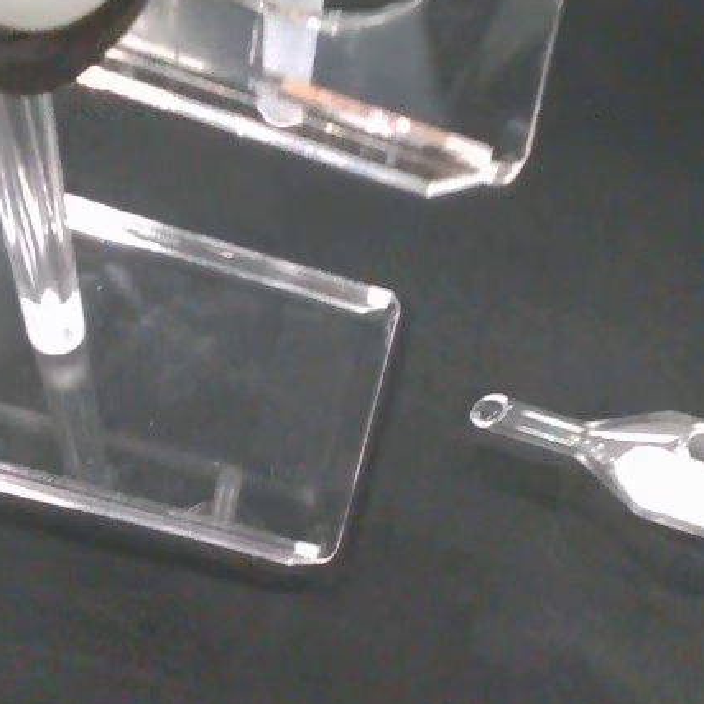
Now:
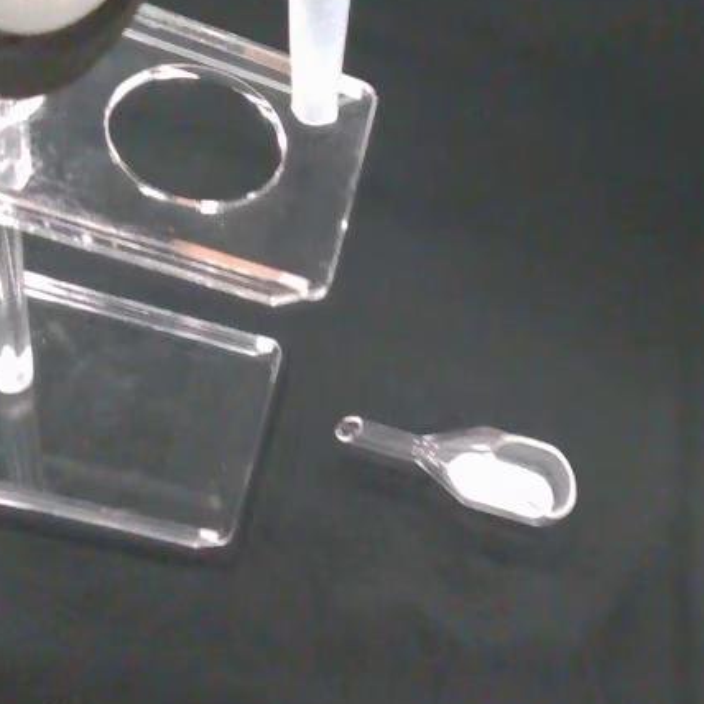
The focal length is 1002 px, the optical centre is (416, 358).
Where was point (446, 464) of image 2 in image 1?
[616, 461]
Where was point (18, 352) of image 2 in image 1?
[64, 300]
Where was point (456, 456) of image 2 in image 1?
[630, 450]
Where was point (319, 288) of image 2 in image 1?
[509, 164]
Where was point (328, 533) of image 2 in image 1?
[461, 548]
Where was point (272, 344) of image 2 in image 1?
[387, 297]
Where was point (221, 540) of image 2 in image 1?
[322, 557]
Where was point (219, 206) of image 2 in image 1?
[350, 22]
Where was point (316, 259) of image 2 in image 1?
[505, 114]
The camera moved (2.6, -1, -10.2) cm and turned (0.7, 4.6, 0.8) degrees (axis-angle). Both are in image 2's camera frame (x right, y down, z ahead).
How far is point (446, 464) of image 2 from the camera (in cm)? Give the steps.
Same point in image 1: (616, 461)
Lens distortion: small
Without the rotation = (616, 461) rotated by (-0.7, -4.6, -0.8) degrees = (535, 470)
Disparity in x = 535 - 446 = 89 px
Pixels from centre = 535 - 416 = 119 px
Depth = (focal length * move right - pixels from centre * move ahead) / disparity = (1002 * 2.6 - 119 * (-10.2)) / 89 = (2605.2 - (-1213.8)) / 89 = 3819 / 89 = 42.9 cm
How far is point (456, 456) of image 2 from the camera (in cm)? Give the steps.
Same point in image 1: (630, 450)
Lens distortion: small
Without the rotation = (630, 450) rotated by (-0.7, -4.6, -0.8) degrees = (549, 459)
Disparity in x = 549 - 456 = 93 px
Pixels from centre = 549 - 416 = 133 px
Depth = (focal length * move right - pixels from centre * move ahead) / disparity = (1002 * 2.6 - 133 * (-10.2)) / 93 = (2605.2 - (-1356.6)) / 93 = 3961.8 / 93 = 42.6 cm
